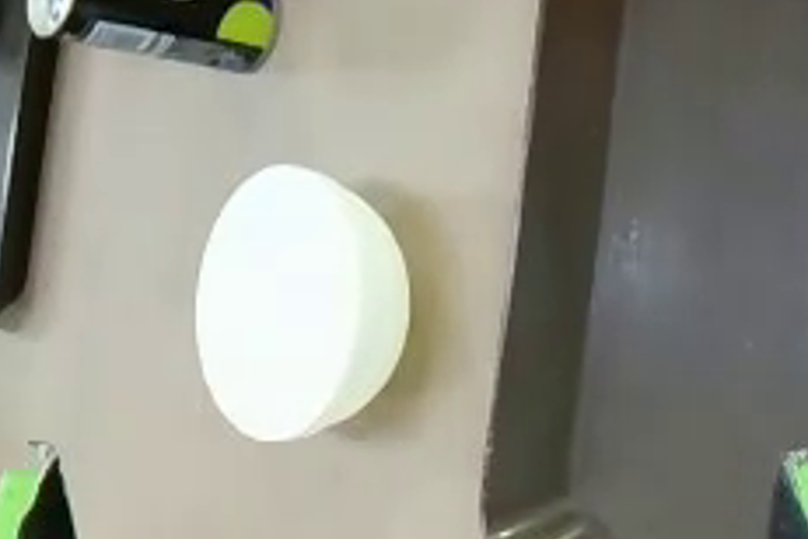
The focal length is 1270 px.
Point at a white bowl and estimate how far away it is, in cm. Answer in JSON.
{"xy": [306, 288], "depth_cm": 50.8}
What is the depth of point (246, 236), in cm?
53.8
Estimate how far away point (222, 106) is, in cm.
65.5
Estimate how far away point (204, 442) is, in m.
0.63
